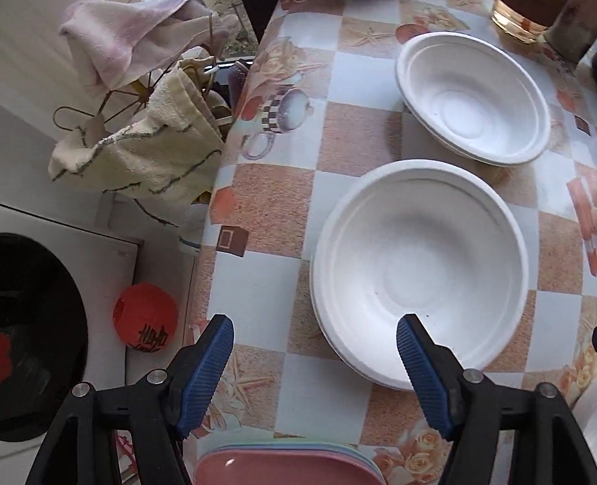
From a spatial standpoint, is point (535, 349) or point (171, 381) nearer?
point (171, 381)

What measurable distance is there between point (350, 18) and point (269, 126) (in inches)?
6.64

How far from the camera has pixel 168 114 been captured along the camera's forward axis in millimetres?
279

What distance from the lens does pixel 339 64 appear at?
0.732 feet

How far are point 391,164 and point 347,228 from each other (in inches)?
1.83

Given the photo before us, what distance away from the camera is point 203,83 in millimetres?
334

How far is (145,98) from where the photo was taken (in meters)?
0.384

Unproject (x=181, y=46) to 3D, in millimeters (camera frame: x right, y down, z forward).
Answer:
(-185, -303, 337)

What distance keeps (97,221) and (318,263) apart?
0.981 m

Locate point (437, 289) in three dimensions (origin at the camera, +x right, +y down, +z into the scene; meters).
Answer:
(0.097, 0.033, 0.181)

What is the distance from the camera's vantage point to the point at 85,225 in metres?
0.598

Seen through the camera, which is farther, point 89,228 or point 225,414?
point 89,228

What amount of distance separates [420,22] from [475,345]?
1.053ft

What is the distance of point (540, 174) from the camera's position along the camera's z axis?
0.178m

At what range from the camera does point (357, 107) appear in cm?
21.3

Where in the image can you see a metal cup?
[587, 9]

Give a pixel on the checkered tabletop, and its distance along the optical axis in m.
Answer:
(358, 162), 0.205 m

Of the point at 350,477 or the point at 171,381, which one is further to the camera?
the point at 350,477

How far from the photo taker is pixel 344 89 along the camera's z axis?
0.713ft
